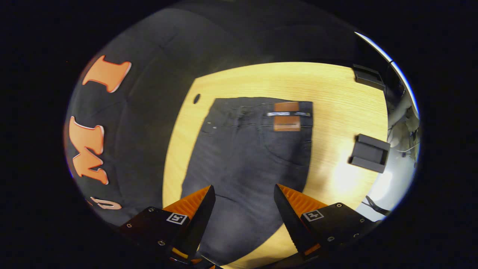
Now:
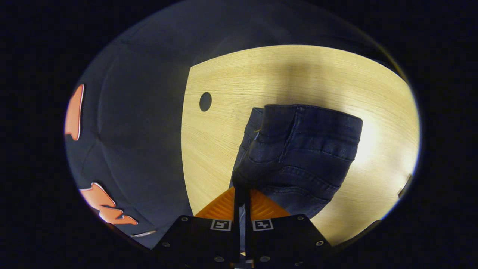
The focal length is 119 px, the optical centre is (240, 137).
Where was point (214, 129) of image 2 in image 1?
[197, 113]
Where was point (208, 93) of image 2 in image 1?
[200, 94]
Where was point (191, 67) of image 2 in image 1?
[195, 78]
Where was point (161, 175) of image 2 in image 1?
[151, 145]
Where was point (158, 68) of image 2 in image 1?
[177, 74]
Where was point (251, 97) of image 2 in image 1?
[218, 94]
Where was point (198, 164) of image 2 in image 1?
[180, 139]
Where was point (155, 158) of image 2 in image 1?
[153, 130]
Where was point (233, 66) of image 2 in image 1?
[216, 80]
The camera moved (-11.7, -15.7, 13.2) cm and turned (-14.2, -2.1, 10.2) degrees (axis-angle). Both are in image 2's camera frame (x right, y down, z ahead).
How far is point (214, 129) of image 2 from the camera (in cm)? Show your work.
In image 1: (197, 113)
Lens distortion: too large to triangulate
Depth by eye ≈ 26.9 cm
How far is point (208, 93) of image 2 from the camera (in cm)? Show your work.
In image 1: (200, 94)
Lens distortion: too large to triangulate
Depth by eye ≈ 26.9 cm
